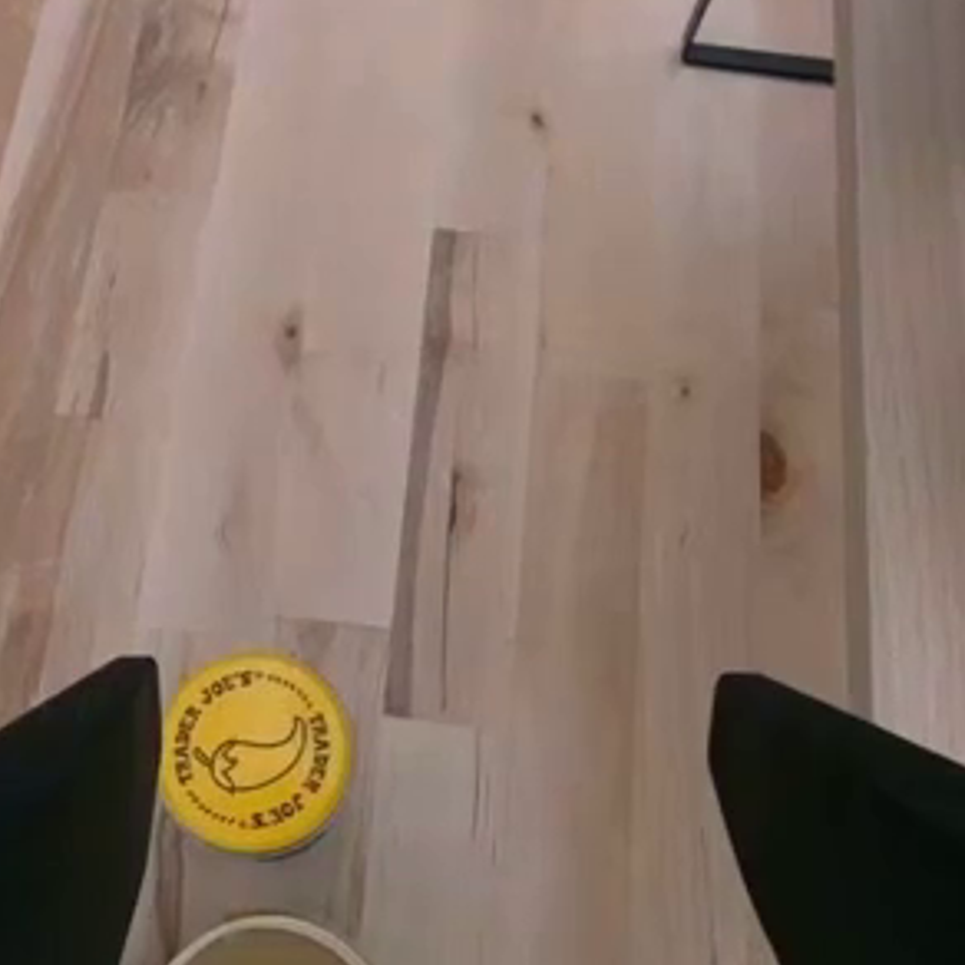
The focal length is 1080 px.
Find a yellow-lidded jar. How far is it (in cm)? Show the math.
Location: (256, 758)
Edges: (256, 652), (256, 854)
Span in pixels = 854 - 652 = 202 px
Actual span ≈ 4.8 cm
Depth = focal length · actual span / span in pixels = 1080 · 4.8 / 202 = 25.7 cm
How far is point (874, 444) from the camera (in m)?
0.247
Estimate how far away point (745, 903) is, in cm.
35.5
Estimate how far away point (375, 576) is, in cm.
38.7
